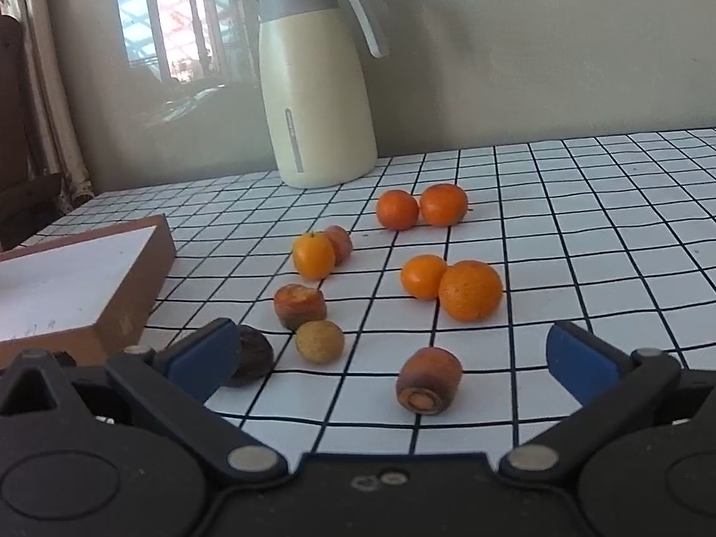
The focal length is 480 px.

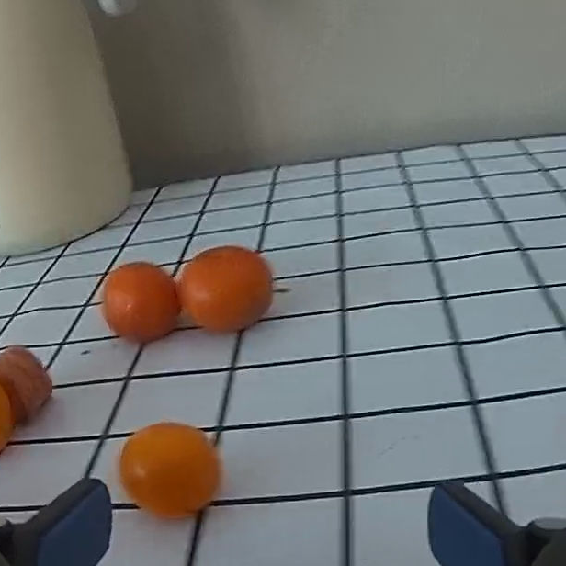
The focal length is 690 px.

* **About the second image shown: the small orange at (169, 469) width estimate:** 3.3 centimetres
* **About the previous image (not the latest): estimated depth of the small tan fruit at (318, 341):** 26.6 centimetres
